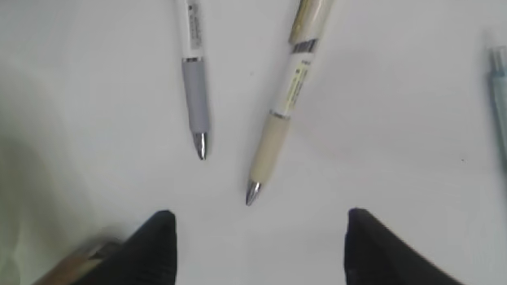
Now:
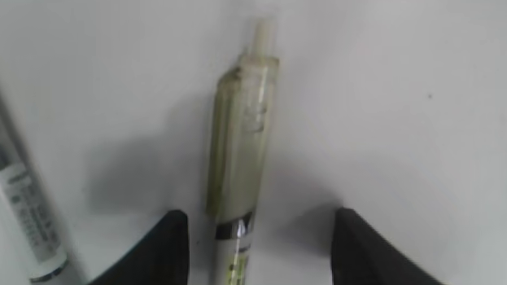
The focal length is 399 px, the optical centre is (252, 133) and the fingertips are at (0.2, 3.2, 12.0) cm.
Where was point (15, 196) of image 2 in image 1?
[190, 6]
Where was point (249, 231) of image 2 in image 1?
[311, 52]
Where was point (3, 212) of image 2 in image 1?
[182, 13]
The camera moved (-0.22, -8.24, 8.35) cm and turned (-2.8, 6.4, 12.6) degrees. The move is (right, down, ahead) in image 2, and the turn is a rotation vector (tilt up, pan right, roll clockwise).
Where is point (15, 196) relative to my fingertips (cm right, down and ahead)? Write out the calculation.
Same point in image 1: (190, 6)
Lens distortion: small
With the camera's turn undone = (190, 6) rotated by (2.8, -6.4, -12.6) degrees = (112, 3)
Disparity in y = 3 − 196 = -193 px
Pixels from centre = 3 − 133 = -130 px
Depth = (focal length × move down − pixels from centre × move ahead) / disparity = (399 × (-8.24) − (-130) × 8.35) / (-193) = (-3287.76 − (-1085.5)) / (-193) = -2202.26 / (-193) = 11.4 cm
Right of the camera = (x − centre x) × depth / focal length = (15 − 252) × 11.4 / 399 = -6.8 cm
Down from the camera = (y − centre y) × depth / focal length = (196 − 133) × 11.4 / 399 = 1.8 cm
Offset = (right, down, depth) − fingertips = (-6.8, 1.8, 11.4) − (0.2, 3.2, 12.0) = (-7.0, -1.4, -0.6) cm
If I closed now, would that point be between the fingertips? no
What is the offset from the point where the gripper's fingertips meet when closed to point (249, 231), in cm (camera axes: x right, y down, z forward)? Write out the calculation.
Same point in image 1: (311, 52)
Lens distortion: small
With the camera's turn undone = (311, 52) rotated by (2.8, -6.4, -12.6) degrees = (246, 26)
Disparity in y = 26 − 231 = -205 px
Pixels from centre = 26 − 133 = -107 px
Depth = (focal length × move down − pixels from centre × move ahead) / disparity = (399 × (-8.24) − (-107) × 8.35) / (-205) = (-3287.76 − (-893.45)) / (-205) = -2394.31 / (-205) = 11.7 cm
Right of the camera = (x − centre x) × depth / focal length = (249 − 252) × 11.7 / 399 = -0.1 cm
Down from the camera = (y − centre y) × depth / focal length = (231 − 133) × 11.7 / 399 = 2.9 cm
Offset = (right, down, depth) − fingertips = (-0.1, 2.9, 11.7) − (0.2, 3.2, 12.0) = (-0.3, -0.3, -0.3) cm
If I closed now, would that point be between the fingertips? yes
